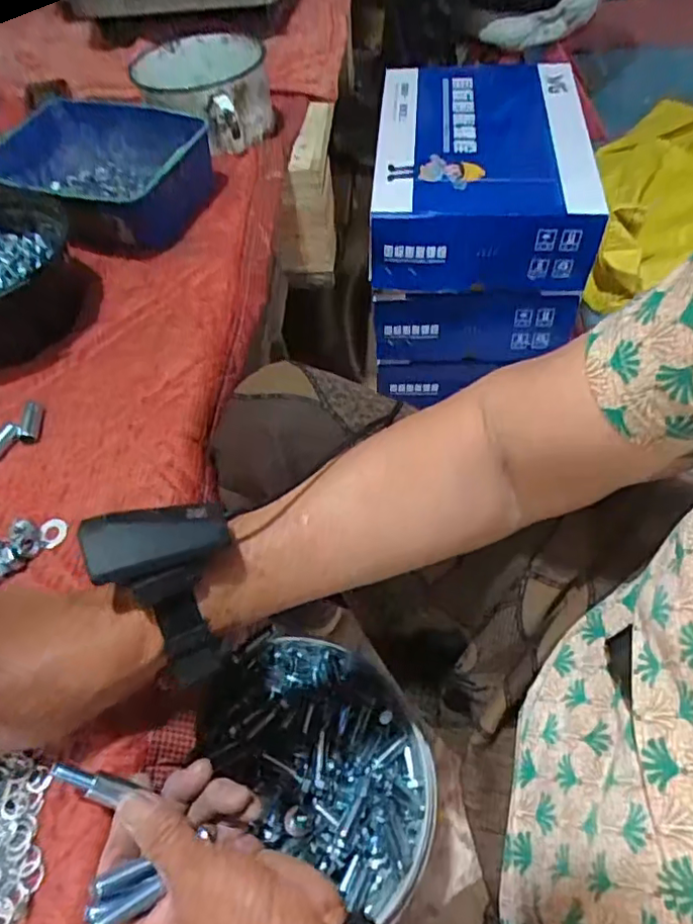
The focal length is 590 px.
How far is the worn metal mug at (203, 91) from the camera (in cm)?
66.0
